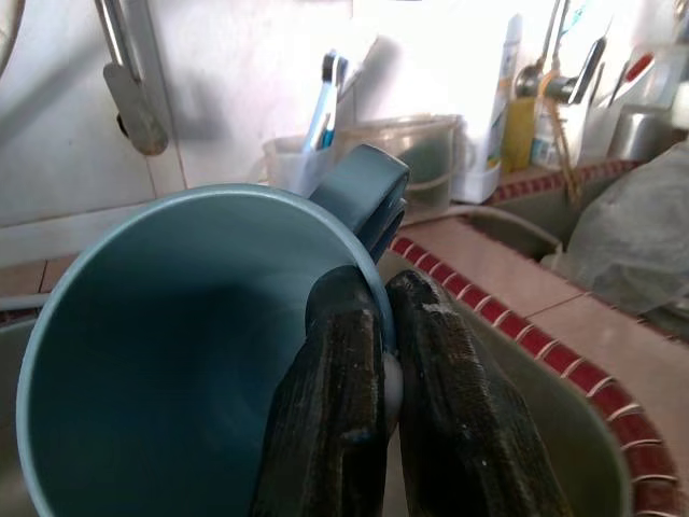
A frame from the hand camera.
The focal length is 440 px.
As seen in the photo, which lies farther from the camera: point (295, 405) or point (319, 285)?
point (319, 285)
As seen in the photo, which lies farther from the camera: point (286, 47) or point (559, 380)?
point (286, 47)
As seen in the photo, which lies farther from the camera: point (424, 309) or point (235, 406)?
point (235, 406)
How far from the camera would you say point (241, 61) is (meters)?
about 0.394 m
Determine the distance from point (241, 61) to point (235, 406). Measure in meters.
about 0.343 m
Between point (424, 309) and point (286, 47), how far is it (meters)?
about 0.396 m
